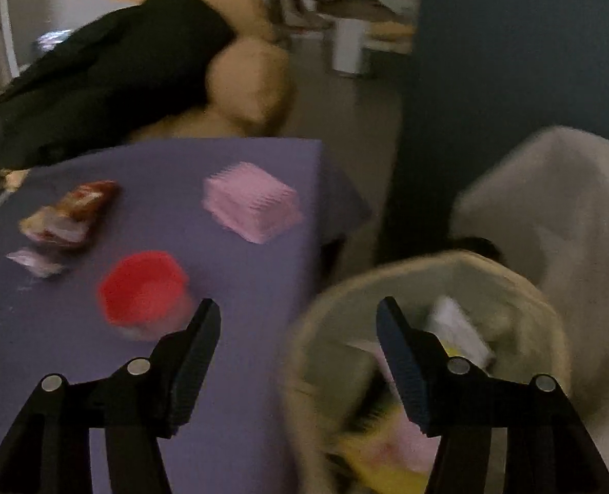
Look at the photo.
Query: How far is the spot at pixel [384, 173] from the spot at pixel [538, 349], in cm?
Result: 130.6 cm
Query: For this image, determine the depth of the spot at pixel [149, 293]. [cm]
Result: 20.8 cm
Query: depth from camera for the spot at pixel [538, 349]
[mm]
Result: 190 mm
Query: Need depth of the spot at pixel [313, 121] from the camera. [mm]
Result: 1812 mm
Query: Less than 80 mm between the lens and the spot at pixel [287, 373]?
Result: no
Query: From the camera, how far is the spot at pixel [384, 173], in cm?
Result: 141.2 cm
